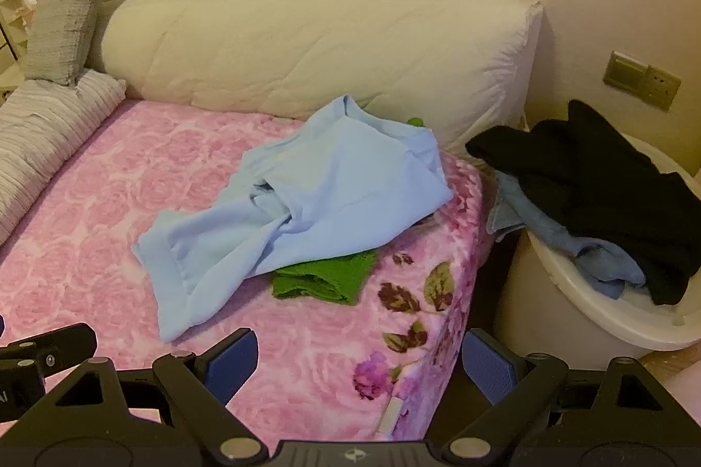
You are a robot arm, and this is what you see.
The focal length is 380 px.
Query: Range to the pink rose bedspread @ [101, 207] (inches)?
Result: 27.3 in
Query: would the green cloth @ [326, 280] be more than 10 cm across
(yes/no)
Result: no
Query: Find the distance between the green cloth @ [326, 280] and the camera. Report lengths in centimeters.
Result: 53.0 cm
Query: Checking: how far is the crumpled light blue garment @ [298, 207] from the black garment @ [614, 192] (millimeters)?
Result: 490 mm
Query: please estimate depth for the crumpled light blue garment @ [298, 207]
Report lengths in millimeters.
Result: 569 mm
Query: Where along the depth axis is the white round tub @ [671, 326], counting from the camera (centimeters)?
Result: 43.7 cm
